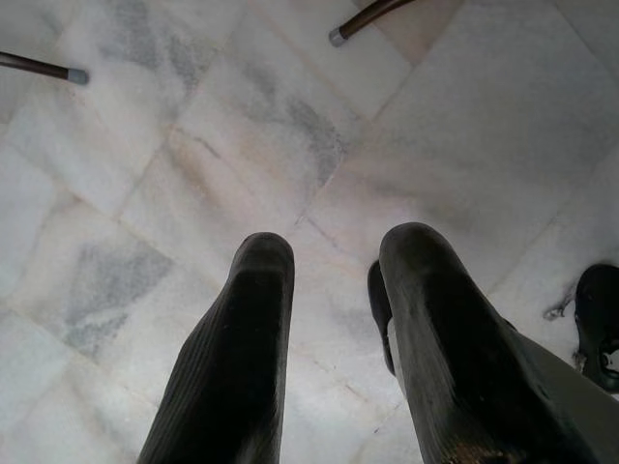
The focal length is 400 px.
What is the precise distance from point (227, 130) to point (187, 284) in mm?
273

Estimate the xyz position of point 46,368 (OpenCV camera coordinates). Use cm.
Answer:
(-48.7, 24.9, 73.7)

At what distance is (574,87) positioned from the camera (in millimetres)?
612

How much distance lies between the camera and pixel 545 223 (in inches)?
24.63

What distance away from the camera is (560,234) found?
2.046 ft

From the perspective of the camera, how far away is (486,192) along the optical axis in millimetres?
632

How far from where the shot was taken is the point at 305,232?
668 mm

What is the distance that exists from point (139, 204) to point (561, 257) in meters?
0.703

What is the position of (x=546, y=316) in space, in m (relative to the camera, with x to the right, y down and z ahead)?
(0.374, 0.131, 0.632)

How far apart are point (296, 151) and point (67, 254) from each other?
1.494ft

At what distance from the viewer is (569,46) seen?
61.2 centimetres

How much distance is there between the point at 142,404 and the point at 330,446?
1.117ft

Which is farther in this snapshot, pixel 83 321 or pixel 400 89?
pixel 83 321

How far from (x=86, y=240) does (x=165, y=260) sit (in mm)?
154

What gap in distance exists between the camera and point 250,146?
2.203 ft

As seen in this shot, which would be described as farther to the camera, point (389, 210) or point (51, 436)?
point (51, 436)

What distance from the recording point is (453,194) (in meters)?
0.637

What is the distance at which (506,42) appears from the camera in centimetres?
62.1

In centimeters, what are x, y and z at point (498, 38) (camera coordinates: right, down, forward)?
(29.3, -30.6, 62.2)

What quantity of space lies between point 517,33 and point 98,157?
72.6 centimetres

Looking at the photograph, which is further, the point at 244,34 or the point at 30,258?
the point at 30,258
